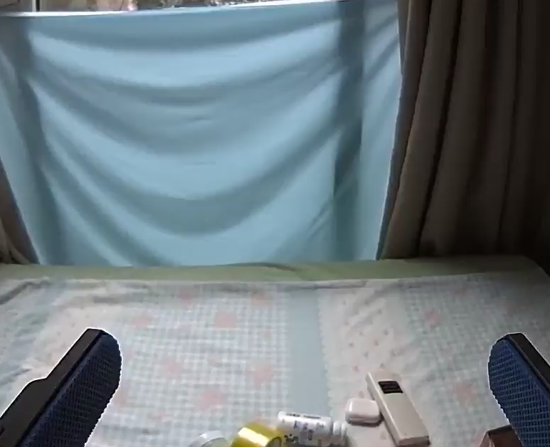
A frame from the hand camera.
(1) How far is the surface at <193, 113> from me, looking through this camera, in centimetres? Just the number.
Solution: 112.8
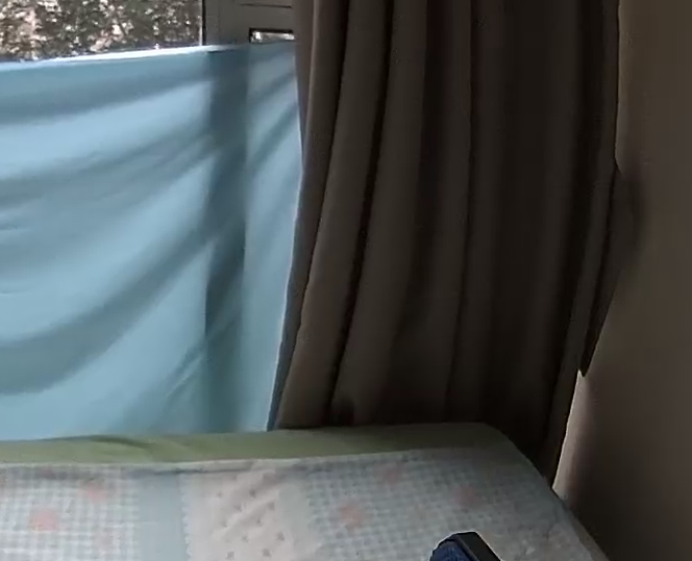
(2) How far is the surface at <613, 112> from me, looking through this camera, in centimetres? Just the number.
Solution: 101.4
